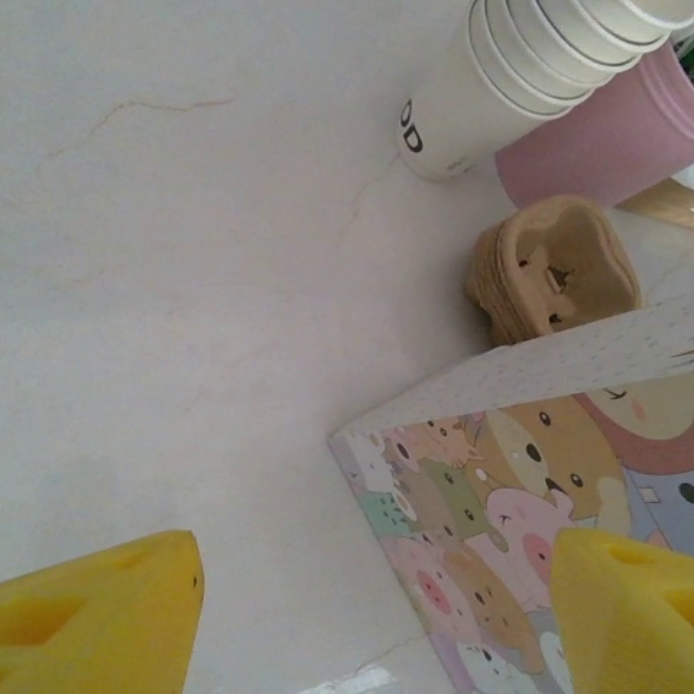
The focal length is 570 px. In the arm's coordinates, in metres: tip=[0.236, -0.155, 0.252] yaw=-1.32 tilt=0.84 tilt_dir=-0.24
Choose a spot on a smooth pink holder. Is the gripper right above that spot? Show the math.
Smooth pink holder: pixel (647, 126)
Spot straight below the gripper: (170, 522)
Offset right in the picture ≈ 0.250 m
Offset up in the picture ≈ 0.233 m
Picture right, in the arm's axes = (cos(yaw), sin(yaw)) = (cos(-1.32), sin(-1.32)) = (0.248, -0.969)
Picture up, in the arm's axes = (-sin(yaw), cos(yaw)) = (0.969, 0.248)
Move = offset right * picture right + offset up * picture up = 0.250 * (0.248, -0.969) + 0.233 * (0.969, 0.248) = (0.288, -0.184) m
Goal = tip + move = (0.236, -0.155) + (0.288, -0.184) = (0.524, -0.339) m
Length of the move = sqrt(0.288^2 + (-0.184)^2) = 0.342 m
Lined up (within 0.02 m)? 0.342 >= 0.02, so no
